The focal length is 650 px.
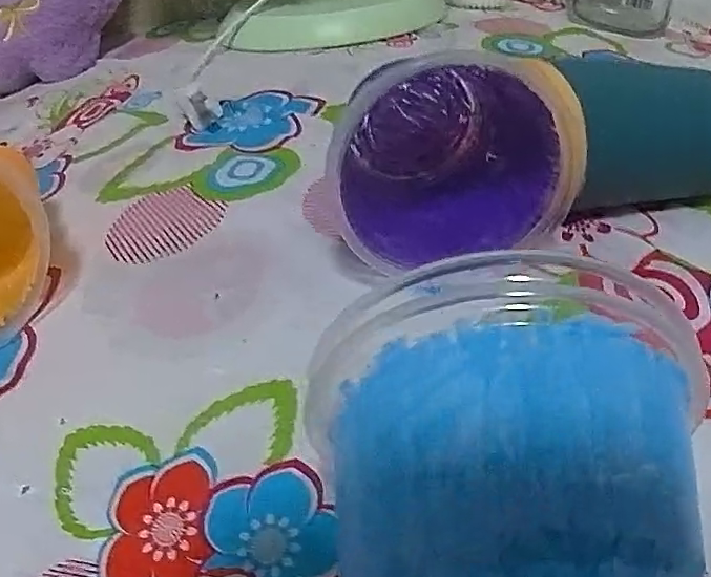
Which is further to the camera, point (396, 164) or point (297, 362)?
point (396, 164)

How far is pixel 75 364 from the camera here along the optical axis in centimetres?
20.8

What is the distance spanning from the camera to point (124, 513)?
158 mm

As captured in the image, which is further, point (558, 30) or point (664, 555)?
point (558, 30)

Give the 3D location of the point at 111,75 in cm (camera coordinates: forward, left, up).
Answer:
(46.5, 19.5, 17.7)

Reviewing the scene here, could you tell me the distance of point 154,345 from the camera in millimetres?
208

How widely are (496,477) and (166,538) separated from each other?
103 mm

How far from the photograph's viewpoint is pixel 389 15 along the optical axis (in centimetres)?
44.4

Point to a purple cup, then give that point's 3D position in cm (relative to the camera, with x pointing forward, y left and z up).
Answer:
(454,163), at (24.5, -3.5, 4.9)

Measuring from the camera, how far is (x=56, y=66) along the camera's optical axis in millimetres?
486

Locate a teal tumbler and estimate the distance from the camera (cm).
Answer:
(664, 131), 21.9 cm

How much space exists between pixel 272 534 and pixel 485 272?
0.086 m

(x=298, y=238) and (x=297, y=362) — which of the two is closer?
(x=297, y=362)

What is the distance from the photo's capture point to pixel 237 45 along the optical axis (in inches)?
17.93

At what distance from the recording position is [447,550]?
7.9 centimetres

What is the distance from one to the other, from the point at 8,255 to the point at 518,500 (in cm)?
25.5

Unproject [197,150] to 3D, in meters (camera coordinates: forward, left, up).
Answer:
(0.319, 0.081, 0.073)

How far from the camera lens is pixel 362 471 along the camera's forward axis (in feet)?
0.309

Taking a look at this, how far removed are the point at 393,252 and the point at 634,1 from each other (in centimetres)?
36.3
